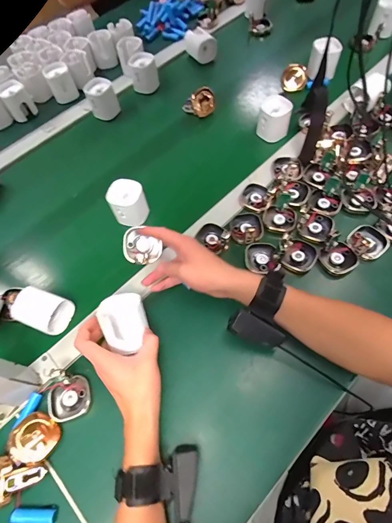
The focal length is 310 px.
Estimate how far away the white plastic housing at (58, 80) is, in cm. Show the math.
Edge pixels: (51, 63), (71, 102)
Physical size ≈ 10.3 cm
Size in pixels = sqrt((71 - 51)^2 + (102 - 63)^2) = 44 px
Depth = focal length * physical size / size in pixels = 310 * 10.3 / 44 = 72.6 cm
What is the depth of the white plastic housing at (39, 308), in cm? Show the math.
Edge pixels: (3, 296), (69, 324)
Physical size ≈ 10.8 cm
Size in pixels = sqrt((69 - 3)^2 + (324 - 296)^2) = 72 px
Depth = focal length * physical size / size in pixels = 310 * 10.8 / 72 = 46.5 cm
